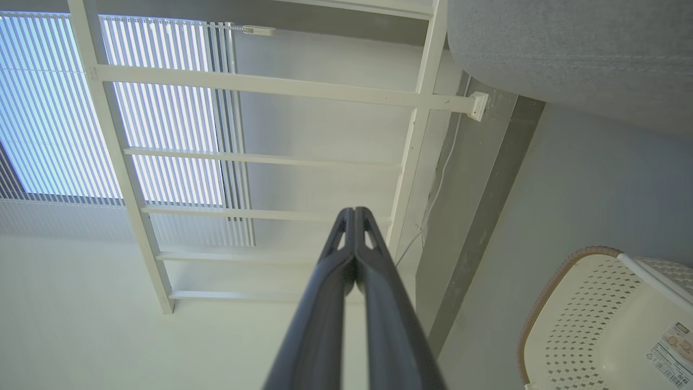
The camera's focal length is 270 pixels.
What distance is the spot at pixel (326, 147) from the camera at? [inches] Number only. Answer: 38.8
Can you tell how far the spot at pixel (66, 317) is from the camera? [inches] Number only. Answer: 38.4
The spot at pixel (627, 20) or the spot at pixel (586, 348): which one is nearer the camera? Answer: spot at pixel (627, 20)
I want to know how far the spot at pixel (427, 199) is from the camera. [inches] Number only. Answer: 42.3
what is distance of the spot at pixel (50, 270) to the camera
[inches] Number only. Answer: 41.7
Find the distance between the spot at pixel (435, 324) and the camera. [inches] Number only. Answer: 36.6
